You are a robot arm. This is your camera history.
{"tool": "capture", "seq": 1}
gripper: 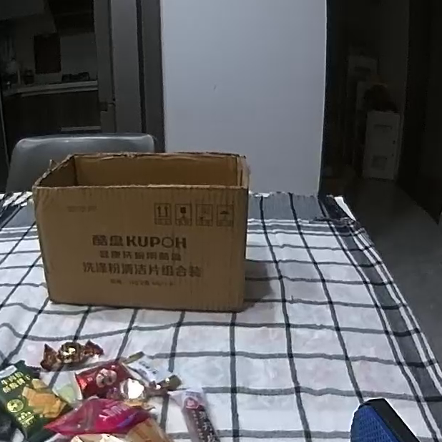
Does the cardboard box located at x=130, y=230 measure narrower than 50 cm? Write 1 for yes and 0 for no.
1
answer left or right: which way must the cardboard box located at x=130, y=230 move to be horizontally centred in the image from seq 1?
Right
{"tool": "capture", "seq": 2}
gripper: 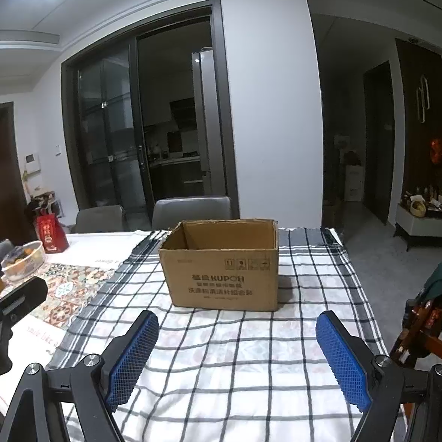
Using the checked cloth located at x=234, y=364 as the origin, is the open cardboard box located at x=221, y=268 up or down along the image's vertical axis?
Up
